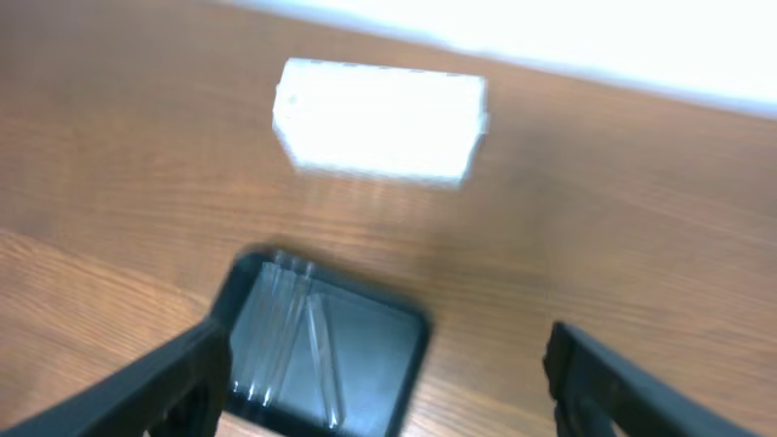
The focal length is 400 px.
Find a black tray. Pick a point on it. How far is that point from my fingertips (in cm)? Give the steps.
Where the fingertips would meet: at (390, 340), depth ≈ 9.8 cm
Black tray: at (333, 392), depth ≈ 34.9 cm
Forward = object depth - fingertip depth = 34.9 - 9.8 = 25.1 cm
Right of the fingertips ≈ -4.9 cm
Down from the fingertips ≈ 12.1 cm
Total distance = √(forward² + right² + down²) = √(25.1² + (-4.9)² + 12.1²) = 28.3 cm
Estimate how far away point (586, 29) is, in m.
0.414
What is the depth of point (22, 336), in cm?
38.0
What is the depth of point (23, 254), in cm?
41.1
